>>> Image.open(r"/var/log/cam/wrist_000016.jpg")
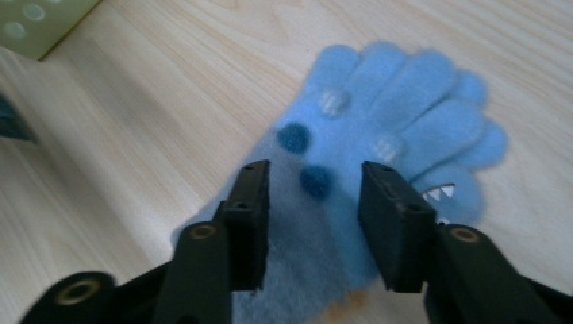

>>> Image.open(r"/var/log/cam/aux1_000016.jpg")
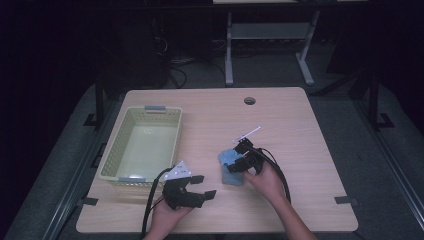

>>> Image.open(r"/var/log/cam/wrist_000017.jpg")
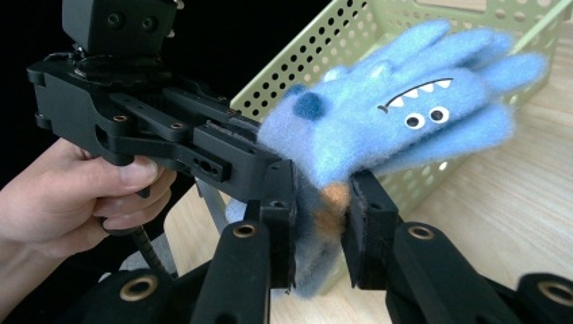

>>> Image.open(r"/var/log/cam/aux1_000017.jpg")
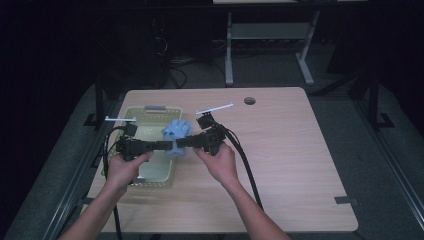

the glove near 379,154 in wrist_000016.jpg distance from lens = 9.7 cm
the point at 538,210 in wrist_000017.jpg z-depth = 20.1 cm
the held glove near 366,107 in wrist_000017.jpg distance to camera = 9.3 cm
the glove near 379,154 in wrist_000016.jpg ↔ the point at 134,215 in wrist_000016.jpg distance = 12.9 cm
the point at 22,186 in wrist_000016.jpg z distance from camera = 17.6 cm
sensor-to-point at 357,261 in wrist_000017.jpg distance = 7.5 cm
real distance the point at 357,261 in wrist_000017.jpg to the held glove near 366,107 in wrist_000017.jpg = 4.7 cm
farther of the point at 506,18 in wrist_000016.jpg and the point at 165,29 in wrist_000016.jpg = The point at 165,29 in wrist_000016.jpg
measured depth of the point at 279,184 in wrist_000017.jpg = 8.2 cm
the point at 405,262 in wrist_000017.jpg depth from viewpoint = 5.7 cm
